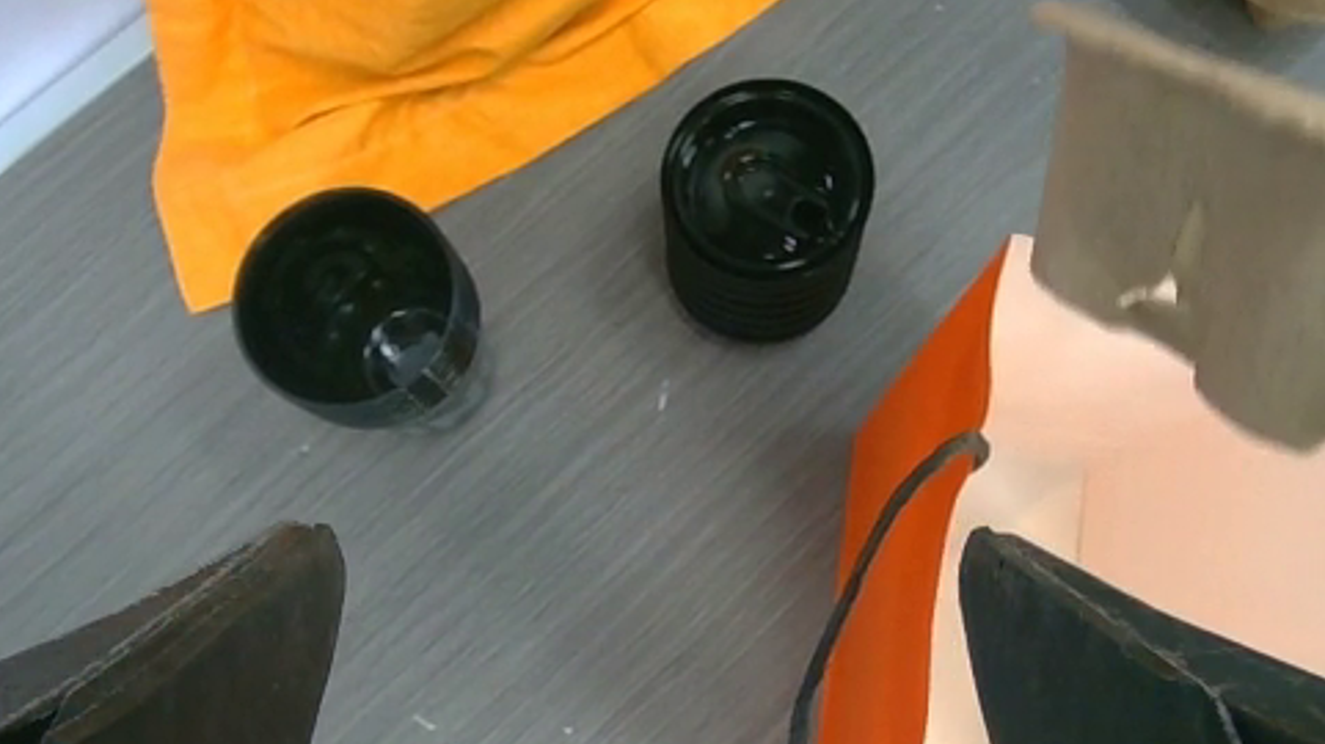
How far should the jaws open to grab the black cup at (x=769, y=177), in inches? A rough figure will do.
3 in
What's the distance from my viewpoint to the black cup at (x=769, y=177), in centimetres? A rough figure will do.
47 cm
